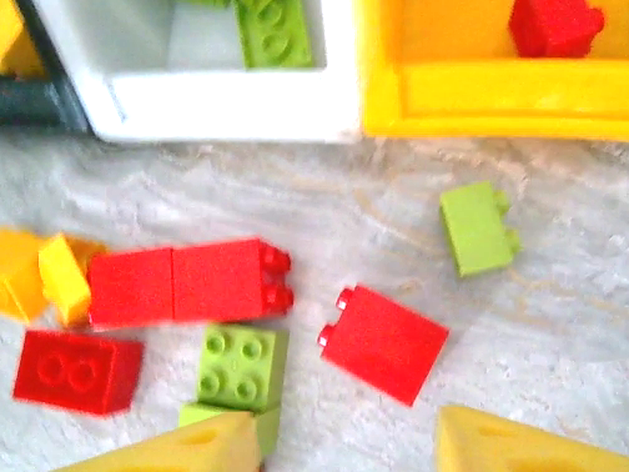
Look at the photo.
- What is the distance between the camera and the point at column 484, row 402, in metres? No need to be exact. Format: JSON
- {"estimate_m": 0.19}
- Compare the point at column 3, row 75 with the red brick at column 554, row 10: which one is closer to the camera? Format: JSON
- {"estimate": "red brick at column 554, row 10"}
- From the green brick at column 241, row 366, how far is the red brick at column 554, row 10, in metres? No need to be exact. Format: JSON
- {"estimate_m": 0.19}
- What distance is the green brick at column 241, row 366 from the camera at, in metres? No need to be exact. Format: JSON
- {"estimate_m": 0.20}
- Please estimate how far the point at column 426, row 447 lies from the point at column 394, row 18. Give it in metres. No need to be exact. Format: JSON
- {"estimate_m": 0.17}
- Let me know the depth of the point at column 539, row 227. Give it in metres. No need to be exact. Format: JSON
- {"estimate_m": 0.20}
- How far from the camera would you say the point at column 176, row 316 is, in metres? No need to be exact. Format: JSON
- {"estimate_m": 0.20}
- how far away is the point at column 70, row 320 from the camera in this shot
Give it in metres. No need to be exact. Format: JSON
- {"estimate_m": 0.22}
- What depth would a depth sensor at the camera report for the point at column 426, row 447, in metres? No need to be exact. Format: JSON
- {"estimate_m": 0.20}
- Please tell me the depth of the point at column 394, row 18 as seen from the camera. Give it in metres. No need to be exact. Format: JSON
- {"estimate_m": 0.19}
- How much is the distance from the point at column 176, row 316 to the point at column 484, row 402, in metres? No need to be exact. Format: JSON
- {"estimate_m": 0.13}
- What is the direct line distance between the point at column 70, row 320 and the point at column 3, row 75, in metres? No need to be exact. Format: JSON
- {"estimate_m": 0.15}
